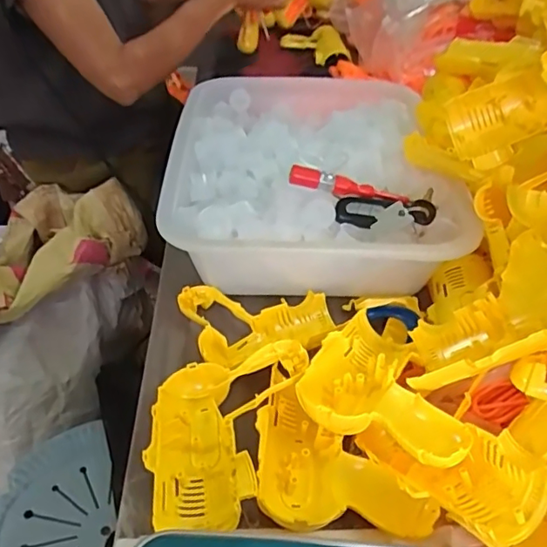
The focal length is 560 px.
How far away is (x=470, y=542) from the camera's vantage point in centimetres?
34.8

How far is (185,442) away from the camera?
0.420m

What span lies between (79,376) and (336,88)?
540 millimetres

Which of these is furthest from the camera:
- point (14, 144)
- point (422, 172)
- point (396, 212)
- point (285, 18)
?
point (285, 18)

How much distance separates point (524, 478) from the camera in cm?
34.1

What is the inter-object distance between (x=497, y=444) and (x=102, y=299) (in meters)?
0.624

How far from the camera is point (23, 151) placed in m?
0.945

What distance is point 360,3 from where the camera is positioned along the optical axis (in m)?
1.013

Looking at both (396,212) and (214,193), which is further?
(214,193)

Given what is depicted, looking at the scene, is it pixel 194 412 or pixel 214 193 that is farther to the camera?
pixel 214 193

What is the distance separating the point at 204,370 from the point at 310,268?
135 millimetres

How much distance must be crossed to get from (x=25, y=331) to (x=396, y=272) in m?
0.549

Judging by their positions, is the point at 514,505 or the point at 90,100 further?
the point at 90,100

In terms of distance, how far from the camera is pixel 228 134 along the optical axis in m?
0.652

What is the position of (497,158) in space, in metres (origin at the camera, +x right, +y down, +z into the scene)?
(0.190, -0.098, 0.473)

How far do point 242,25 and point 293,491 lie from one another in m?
0.861

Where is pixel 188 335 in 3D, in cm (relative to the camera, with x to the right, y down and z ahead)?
(-7.8, 5.7, 51.4)

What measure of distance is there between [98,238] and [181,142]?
21.7cm

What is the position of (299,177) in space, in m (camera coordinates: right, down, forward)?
(0.024, -0.089, 0.517)

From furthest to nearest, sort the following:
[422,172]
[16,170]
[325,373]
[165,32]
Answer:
[16,170] > [165,32] > [422,172] > [325,373]

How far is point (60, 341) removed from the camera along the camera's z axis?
790mm

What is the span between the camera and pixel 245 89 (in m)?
0.737

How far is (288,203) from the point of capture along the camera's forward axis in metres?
0.521
